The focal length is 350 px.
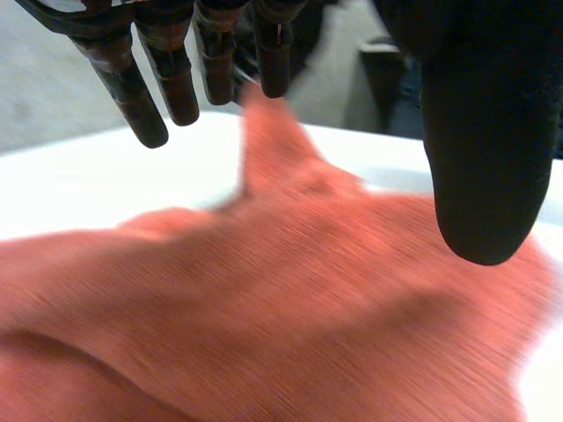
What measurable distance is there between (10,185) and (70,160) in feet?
0.39

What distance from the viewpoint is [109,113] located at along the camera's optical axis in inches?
31.06

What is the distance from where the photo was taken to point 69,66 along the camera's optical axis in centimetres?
70.1

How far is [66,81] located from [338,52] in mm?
1140

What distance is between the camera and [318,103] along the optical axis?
149.7 cm

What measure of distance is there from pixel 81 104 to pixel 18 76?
117 mm

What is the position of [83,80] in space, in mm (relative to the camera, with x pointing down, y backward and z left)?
(-284, -728, 424)

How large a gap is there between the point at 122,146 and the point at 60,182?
0.18 meters

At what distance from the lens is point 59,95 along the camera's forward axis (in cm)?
70.0

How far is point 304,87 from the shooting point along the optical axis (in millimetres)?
1390

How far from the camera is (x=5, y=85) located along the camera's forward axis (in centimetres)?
62.8

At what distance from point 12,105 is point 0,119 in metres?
0.03

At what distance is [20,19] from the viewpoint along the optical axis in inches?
24.46

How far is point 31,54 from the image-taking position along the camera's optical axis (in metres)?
0.65

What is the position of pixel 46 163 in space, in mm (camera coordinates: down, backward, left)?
(-89, -600, 414)

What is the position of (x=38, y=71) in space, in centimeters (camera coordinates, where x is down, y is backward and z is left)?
(-27.5, -66.1, 47.2)

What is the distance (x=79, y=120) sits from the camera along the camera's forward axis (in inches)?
29.18
